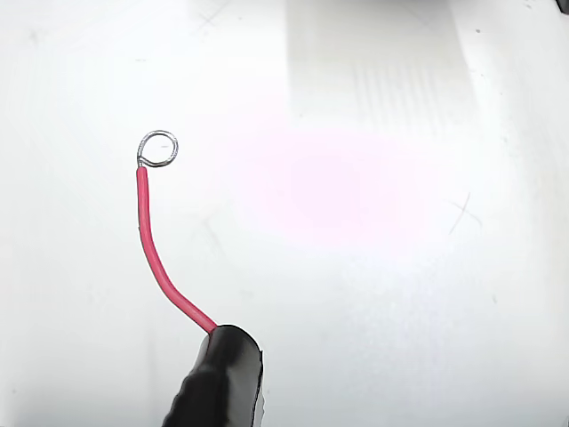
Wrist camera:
<question>For this image, determine the depth of pixel <380, 240>. (Unit: millimetres) Tell me briefly.</question>
<answer>The range from the camera to pixel <380, 240> is 249 millimeters.</answer>
<question>Does the camera see pixel <309, 343> at a greater distance than pixel <51, 43>? Reply YES or NO.</question>
<answer>NO.</answer>
<question>What is the depth value of pixel <57, 134>? (Unit: millimetres) Tell me briefly.</question>
<answer>In this image, the depth of pixel <57, 134> is roughly 264 millimeters.</answer>
<question>What's the depth to pixel <338, 202>? (Unit: millimetres) Tell me briefly.</question>
<answer>Pixel <338, 202> has a depth from the camera of 256 millimeters.</answer>
<question>How far is pixel <338, 202> away from pixel <309, 343>? (Unit: millimetres) Tell me briefly.</question>
<answer>Measured in 3D, the distance from pixel <338, 202> to pixel <309, 343> is 61 millimeters.</answer>
<question>Is pixel <516, 258> out past 300 millimeters from the camera? Reply YES or NO.</question>
<answer>NO.</answer>
<question>how far away is pixel <57, 134> from pixel <380, 240>
(Unit: millimetres) Tell me briefly.</question>
<answer>distance from pixel <380, 240> to pixel <57, 134> is roughly 154 millimeters</answer>
